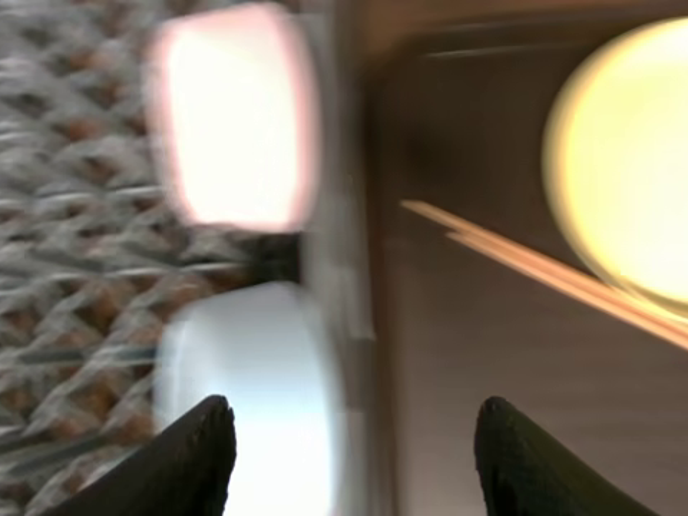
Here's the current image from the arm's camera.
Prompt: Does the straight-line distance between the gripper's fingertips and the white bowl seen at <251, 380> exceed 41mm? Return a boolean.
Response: true

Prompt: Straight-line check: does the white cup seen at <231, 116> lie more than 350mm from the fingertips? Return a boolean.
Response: false

